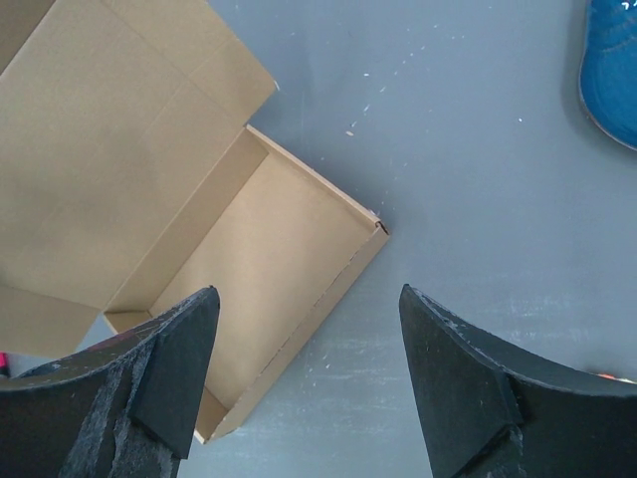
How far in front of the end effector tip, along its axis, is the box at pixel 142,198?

Estimated 7.8 in.

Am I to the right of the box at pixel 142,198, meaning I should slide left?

yes

